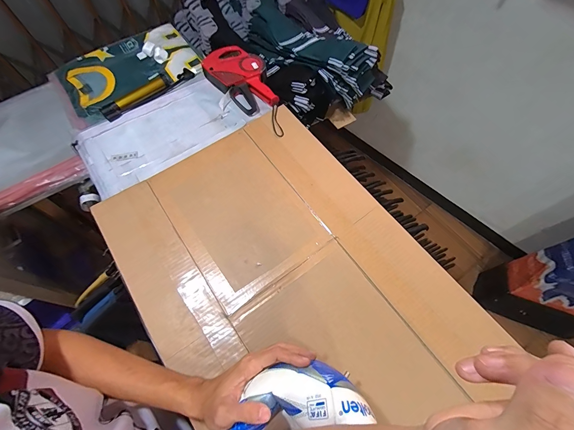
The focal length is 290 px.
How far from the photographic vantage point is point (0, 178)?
2.571 ft

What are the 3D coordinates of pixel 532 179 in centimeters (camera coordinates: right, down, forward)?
(119.5, -17.1, 139.2)

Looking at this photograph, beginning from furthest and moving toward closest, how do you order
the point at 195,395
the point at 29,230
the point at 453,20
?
the point at 453,20
the point at 29,230
the point at 195,395

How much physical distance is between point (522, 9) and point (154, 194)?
149.3 cm

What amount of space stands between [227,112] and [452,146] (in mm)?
1379

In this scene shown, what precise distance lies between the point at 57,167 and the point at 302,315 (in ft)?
2.452

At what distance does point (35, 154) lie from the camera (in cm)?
82.3

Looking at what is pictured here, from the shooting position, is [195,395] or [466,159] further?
[466,159]

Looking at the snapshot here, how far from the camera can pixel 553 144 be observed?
4.212ft

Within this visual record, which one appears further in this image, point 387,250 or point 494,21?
point 494,21

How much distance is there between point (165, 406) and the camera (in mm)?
385

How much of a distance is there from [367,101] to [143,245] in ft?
4.746

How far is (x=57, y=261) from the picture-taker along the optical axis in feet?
3.861

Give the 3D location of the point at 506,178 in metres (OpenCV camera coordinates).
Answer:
(1.134, -0.189, 1.475)

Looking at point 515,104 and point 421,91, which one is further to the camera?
point 421,91

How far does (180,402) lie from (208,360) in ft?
0.364

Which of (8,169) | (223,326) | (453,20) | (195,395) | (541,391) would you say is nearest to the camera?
(541,391)

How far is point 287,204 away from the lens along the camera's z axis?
24.29 inches

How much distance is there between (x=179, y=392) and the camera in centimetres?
38.7

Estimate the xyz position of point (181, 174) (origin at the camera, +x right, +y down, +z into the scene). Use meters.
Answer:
(-0.244, -0.092, 0.657)

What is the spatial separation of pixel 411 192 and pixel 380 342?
1.476 metres

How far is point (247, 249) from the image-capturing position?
1.893 feet

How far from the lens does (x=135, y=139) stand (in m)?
0.700
